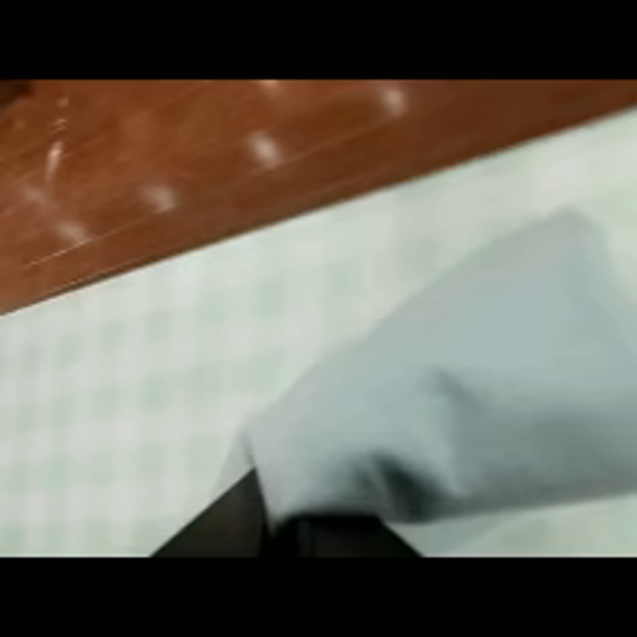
farther object (the spot at (391, 197) | the spot at (41, 459)): The spot at (41, 459).
camera proximity the spot at (214, 308) vs the spot at (445, 206): The spot at (445, 206).
the spot at (214, 308) distance from the spot at (391, 197): 221 mm.
closer: the spot at (518, 166) or the spot at (231, 265): The spot at (518, 166).
the spot at (137, 376) camera range: 752 mm.
3D dist the spot at (137, 376) to the spot at (518, 166): 456 mm.
